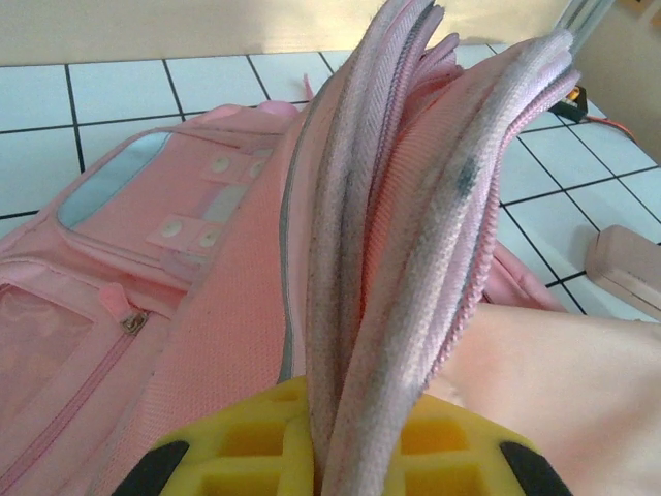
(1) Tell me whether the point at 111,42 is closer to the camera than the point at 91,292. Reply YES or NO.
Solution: NO
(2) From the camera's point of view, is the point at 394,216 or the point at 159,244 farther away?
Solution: the point at 159,244
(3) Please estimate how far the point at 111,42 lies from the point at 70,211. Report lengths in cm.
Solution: 25.8 cm
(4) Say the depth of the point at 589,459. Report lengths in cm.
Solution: 20.6 cm
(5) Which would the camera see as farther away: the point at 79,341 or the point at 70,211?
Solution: the point at 70,211
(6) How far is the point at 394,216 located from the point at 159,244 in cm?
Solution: 23.8 cm
